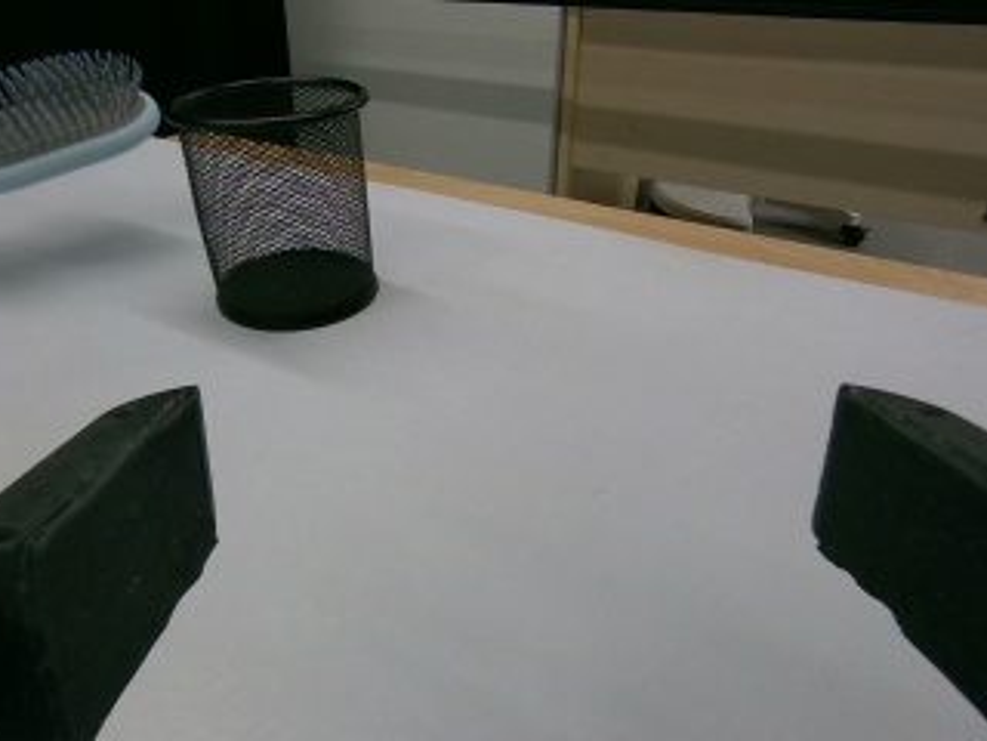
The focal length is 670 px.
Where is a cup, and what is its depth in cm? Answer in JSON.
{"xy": [282, 199], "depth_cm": 28.7}
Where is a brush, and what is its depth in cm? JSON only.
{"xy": [32, 118], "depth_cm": 33.9}
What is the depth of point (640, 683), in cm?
16.8
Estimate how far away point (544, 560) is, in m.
0.20
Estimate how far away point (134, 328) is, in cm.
32.2
